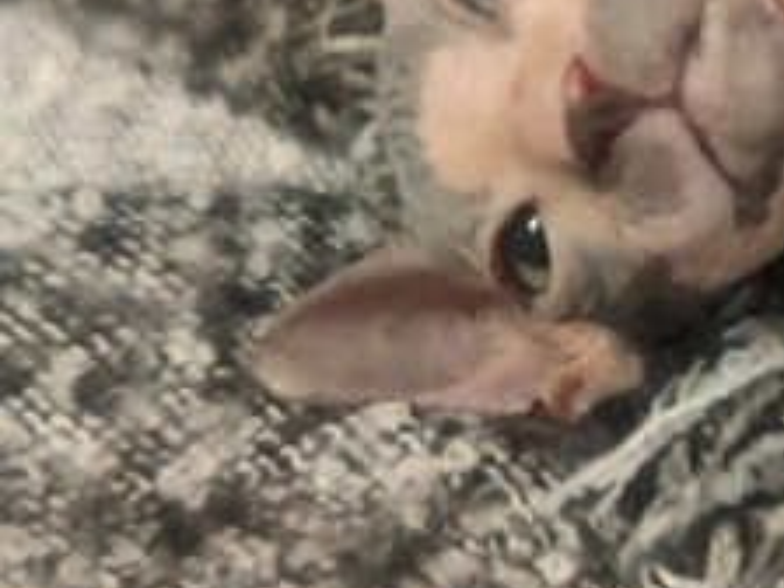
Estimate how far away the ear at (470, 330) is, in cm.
21.5
